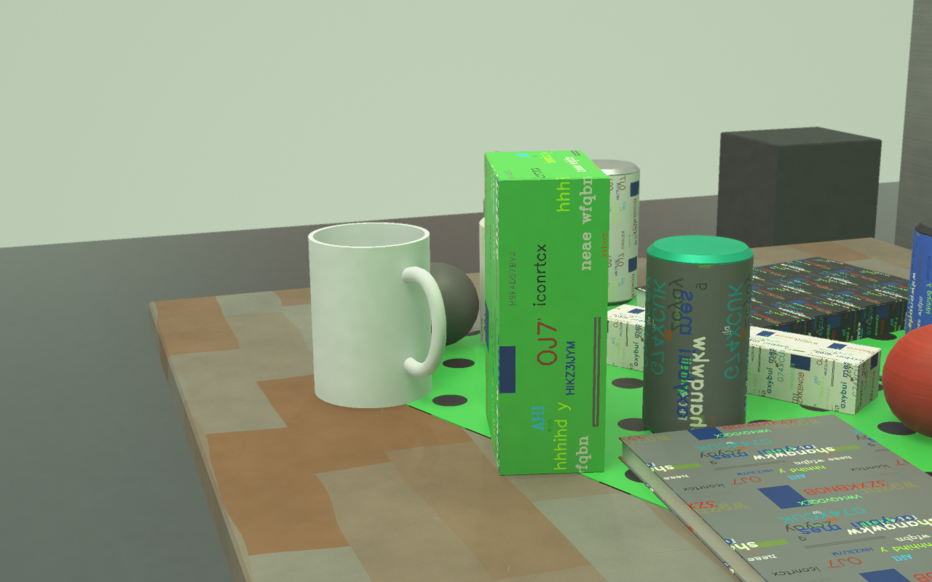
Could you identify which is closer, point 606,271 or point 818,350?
point 606,271

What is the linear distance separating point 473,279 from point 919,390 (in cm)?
52.4

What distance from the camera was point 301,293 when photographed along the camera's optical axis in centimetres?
116.3

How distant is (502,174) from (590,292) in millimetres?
83

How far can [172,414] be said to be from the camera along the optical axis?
313.2cm

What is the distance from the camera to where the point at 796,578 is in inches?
23.08

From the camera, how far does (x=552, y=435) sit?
0.736 meters

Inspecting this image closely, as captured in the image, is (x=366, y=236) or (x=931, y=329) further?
(x=366, y=236)

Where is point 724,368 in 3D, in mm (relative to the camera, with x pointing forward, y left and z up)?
(773, -160, -48)

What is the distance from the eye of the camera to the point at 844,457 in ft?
2.389

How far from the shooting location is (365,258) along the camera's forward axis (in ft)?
2.724

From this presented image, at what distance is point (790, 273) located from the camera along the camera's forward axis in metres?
1.106

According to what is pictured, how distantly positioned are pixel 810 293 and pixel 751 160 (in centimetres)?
252.8

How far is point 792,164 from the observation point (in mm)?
3379

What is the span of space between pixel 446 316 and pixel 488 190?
0.666 feet

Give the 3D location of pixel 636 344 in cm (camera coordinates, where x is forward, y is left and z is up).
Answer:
(92.5, -12.6, -4.0)

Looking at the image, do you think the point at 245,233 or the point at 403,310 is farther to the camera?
the point at 245,233
